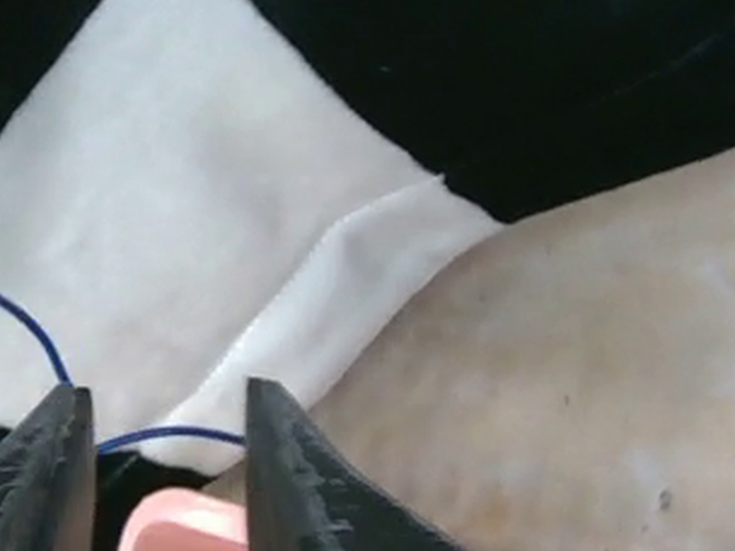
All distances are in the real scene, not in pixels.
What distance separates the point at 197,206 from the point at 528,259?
0.498 feet

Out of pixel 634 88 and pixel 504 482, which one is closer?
pixel 634 88

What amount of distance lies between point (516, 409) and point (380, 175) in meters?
0.125

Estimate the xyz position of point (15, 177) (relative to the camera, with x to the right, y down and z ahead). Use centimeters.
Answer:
(-9.8, -2.7, 27.9)

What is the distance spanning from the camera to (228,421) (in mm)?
344

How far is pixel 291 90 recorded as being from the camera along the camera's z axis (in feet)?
0.864

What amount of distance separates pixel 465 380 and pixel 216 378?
0.332ft

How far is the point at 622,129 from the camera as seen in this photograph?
27.9 centimetres

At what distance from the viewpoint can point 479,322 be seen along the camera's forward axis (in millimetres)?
393

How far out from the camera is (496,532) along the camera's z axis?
371mm

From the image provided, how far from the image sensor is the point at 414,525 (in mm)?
96

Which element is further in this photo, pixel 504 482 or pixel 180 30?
pixel 504 482

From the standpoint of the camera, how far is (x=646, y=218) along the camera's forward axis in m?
0.379

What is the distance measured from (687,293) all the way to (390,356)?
0.106 metres

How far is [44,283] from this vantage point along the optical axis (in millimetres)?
289

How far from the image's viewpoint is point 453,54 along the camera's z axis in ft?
0.855

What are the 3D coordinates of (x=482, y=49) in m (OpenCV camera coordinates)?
(0.027, -0.055, 0.261)

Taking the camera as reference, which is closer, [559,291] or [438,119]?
[438,119]

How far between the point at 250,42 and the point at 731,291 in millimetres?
190

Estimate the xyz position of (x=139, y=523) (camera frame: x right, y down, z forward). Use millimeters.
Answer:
(-74, 79, 329)

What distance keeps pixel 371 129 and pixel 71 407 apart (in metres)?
0.164
